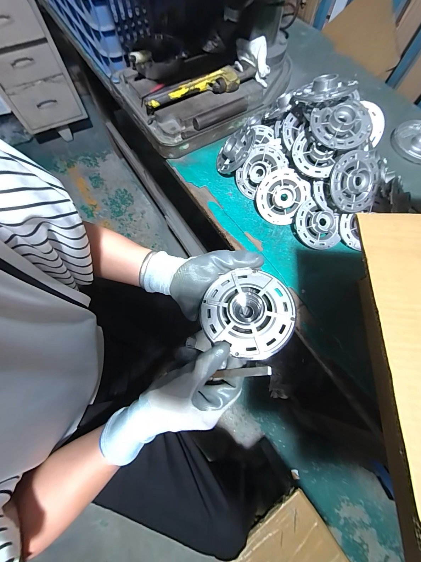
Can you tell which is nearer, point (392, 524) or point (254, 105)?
point (254, 105)

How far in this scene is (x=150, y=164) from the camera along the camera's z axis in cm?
160.0

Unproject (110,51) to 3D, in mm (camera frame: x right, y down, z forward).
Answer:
(-271, -623, 622)

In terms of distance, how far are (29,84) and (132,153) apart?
0.616m

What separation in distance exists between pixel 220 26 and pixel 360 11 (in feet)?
1.382

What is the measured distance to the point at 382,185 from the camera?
0.481 m

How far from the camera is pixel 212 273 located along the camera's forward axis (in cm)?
29.3

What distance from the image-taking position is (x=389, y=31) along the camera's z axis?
0.644 metres

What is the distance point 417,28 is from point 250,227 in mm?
730

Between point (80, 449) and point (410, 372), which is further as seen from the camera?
point (80, 449)

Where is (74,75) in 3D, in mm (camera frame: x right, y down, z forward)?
(-962, -1458, 1625)

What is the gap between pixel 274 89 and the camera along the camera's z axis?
63.2 cm

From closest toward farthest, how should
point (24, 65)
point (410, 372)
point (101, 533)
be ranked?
point (410, 372), point (101, 533), point (24, 65)

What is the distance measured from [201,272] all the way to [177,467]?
385mm

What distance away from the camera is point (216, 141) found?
1.941 feet

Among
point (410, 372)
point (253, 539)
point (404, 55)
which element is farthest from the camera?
point (404, 55)

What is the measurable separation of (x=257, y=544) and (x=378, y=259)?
697 millimetres

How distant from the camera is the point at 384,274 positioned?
0.236 metres

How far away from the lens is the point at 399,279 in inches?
9.13

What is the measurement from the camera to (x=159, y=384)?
235mm

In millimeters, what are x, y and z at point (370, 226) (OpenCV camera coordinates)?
(182, -62, 259)

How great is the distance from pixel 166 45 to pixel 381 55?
641mm

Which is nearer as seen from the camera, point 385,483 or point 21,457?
point 21,457
